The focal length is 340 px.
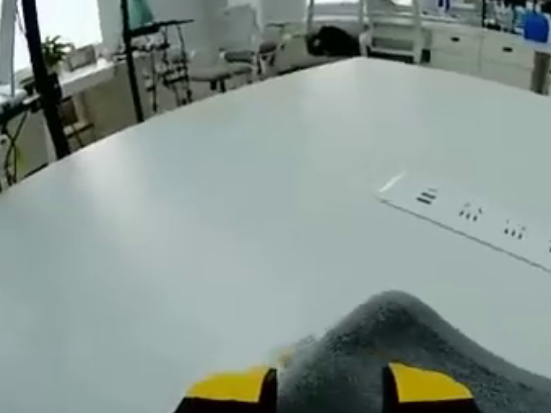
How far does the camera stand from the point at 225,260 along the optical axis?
24.7cm

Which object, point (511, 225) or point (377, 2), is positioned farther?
point (377, 2)

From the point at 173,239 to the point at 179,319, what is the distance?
0.283 ft

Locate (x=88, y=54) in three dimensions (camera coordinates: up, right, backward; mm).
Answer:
(1247, -1585, -2367)

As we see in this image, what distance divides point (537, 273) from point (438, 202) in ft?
0.36

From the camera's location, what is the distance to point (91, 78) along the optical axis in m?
1.72

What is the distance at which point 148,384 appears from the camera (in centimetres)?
16.6

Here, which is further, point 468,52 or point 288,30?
point 288,30

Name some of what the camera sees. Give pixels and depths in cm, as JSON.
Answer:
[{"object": "power strip", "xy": [529, 246], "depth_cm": 21.3}]

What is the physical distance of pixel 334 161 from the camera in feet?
1.17

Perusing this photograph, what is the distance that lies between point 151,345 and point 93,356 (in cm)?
4.3

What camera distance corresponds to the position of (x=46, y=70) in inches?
23.11

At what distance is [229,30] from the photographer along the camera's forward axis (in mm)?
3077

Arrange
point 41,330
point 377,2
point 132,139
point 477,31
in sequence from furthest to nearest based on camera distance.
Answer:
1. point 377,2
2. point 477,31
3. point 132,139
4. point 41,330

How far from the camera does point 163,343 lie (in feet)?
0.62

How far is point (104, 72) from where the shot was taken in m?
1.75

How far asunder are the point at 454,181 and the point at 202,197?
0.799ft

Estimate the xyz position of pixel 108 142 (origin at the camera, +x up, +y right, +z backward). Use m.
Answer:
(0.105, -0.277, -0.515)
